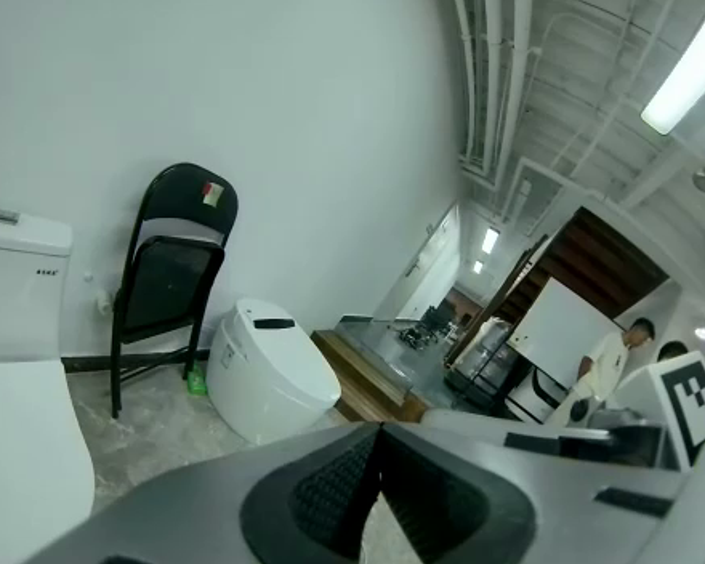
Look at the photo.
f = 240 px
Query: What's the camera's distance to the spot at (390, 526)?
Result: The depth is 89 cm.
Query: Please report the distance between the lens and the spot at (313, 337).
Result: 225 cm.
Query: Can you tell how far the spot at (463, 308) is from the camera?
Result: About 608 cm.
